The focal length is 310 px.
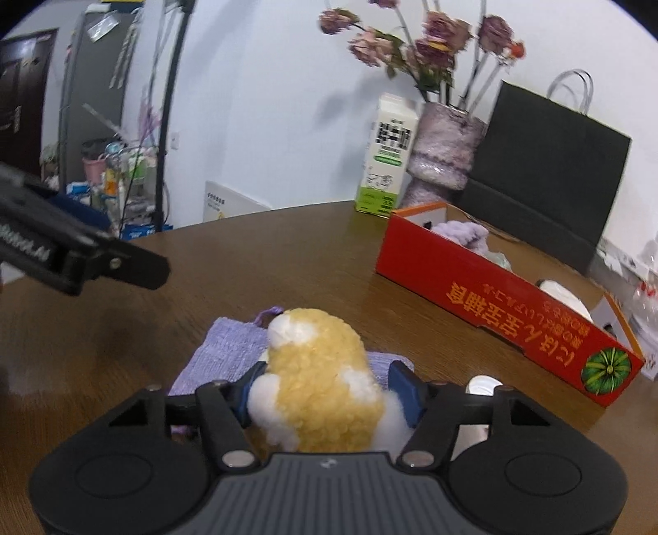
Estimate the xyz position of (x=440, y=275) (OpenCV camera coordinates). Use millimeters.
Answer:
(112, -21, 298)

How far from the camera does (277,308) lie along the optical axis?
243 mm

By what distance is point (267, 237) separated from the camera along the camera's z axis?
36.7 centimetres

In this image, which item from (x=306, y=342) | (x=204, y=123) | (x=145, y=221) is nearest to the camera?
(x=306, y=342)

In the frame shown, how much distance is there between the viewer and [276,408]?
95 millimetres

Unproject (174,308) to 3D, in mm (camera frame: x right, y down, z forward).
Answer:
(-123, 9, 220)

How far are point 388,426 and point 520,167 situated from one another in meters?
0.490

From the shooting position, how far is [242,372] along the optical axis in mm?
174

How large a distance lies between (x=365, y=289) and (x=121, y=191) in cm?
157.8

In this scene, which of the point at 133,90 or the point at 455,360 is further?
the point at 133,90

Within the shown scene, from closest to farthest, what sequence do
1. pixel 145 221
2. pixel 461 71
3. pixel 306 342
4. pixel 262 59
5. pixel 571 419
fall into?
pixel 306 342 < pixel 571 419 < pixel 461 71 < pixel 262 59 < pixel 145 221

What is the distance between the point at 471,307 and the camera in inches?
11.32

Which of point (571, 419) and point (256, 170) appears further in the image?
point (256, 170)

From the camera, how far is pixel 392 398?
0.113 meters

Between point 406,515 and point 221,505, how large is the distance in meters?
0.031

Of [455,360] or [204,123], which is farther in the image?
[204,123]

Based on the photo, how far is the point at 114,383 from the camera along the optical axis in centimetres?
14.7

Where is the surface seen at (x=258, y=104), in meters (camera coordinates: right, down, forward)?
(-0.236, -0.633, 0.845)

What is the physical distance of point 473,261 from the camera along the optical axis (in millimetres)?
270

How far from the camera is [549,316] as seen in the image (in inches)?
9.34

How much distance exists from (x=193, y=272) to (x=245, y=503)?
0.260 metres

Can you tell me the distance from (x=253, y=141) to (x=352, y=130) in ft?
1.277
